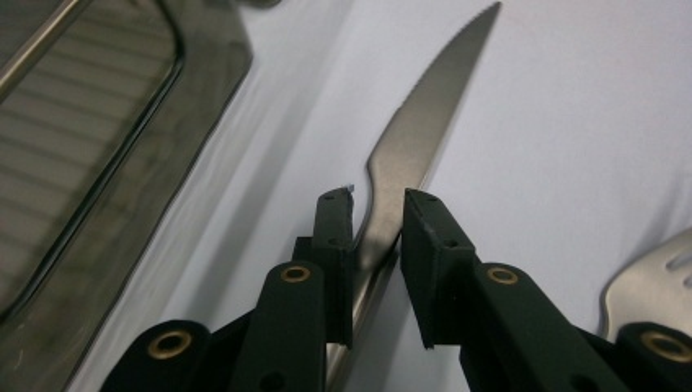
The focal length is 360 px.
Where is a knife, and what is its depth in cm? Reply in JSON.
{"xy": [402, 157], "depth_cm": 12.6}
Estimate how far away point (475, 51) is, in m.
0.143
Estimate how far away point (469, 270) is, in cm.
7.2
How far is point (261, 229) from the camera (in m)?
0.118
